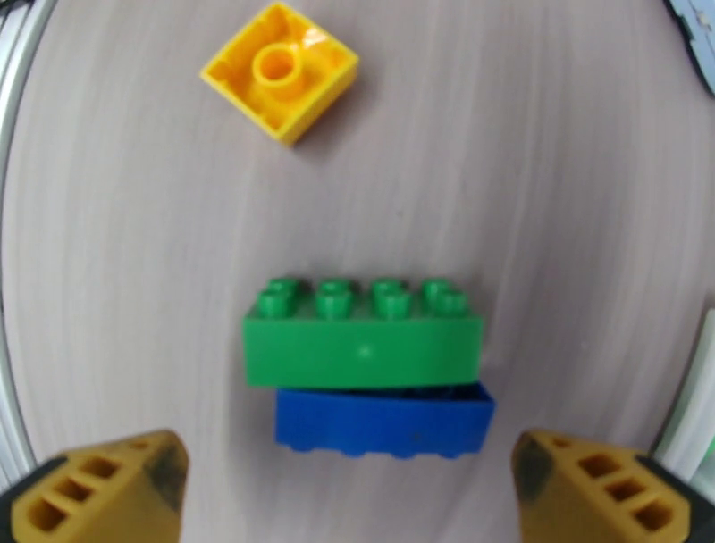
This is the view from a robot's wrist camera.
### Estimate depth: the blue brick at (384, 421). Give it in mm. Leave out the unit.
98

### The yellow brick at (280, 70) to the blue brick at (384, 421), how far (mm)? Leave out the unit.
105

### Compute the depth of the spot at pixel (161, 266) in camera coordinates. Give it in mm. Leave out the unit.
118

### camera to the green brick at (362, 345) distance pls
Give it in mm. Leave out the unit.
94

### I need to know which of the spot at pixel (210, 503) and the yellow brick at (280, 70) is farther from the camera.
spot at pixel (210, 503)

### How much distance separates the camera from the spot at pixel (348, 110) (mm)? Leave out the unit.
112

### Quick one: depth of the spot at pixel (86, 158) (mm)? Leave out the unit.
108

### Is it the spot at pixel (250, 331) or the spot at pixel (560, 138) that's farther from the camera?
spot at pixel (560, 138)

